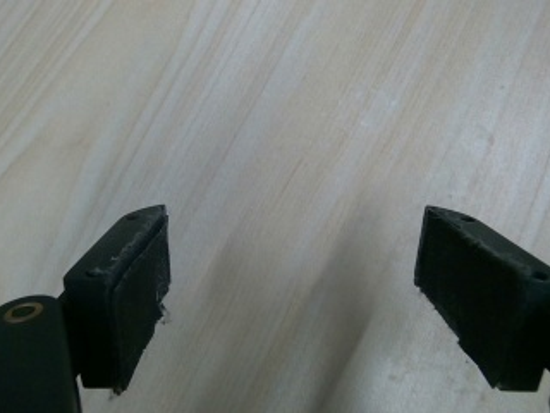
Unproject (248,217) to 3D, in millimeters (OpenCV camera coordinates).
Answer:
(-10, 4, 132)

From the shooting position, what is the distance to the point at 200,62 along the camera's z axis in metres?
0.144

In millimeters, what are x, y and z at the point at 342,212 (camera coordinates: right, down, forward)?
(24, 2, 132)

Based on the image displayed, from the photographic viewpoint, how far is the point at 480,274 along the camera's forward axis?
0.078 meters

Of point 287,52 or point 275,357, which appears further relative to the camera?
point 287,52

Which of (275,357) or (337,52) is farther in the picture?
(337,52)

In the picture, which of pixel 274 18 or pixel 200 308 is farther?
pixel 274 18

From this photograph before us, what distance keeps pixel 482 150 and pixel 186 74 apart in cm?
11.3

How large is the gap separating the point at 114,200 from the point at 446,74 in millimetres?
132

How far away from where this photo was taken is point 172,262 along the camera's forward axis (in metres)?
0.130

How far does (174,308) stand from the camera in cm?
12.7

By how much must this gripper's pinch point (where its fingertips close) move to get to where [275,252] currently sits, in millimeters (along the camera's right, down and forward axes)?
(-5, 8, 16)

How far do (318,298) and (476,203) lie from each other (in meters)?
0.065

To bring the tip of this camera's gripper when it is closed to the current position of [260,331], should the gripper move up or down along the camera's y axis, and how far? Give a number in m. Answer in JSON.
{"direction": "down", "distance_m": 0.034}

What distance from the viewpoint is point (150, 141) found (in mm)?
138

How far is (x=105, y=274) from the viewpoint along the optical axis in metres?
0.066

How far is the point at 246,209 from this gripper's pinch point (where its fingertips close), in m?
0.026

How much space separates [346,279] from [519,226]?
0.206 ft

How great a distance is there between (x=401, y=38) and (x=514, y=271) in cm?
10.7

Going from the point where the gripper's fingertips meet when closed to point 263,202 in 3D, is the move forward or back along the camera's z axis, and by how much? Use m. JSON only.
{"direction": "forward", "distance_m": 0.020}

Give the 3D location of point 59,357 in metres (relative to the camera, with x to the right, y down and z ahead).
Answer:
(-0.032, 0.022, 0.054)

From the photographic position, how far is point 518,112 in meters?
0.138

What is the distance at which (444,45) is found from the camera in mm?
144

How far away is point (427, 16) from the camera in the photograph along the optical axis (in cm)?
14.6

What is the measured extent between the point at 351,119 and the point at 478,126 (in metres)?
0.046
